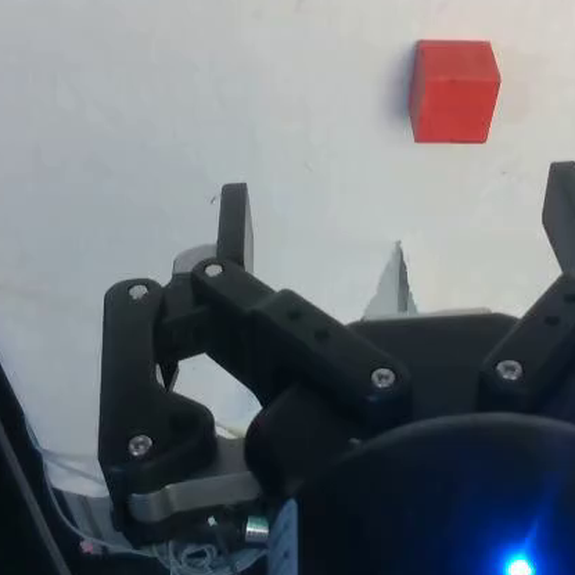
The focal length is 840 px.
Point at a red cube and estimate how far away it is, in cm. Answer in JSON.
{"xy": [456, 78], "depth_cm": 54.1}
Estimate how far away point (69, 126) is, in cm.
62.0
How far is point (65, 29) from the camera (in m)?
0.567
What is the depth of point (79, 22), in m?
0.563
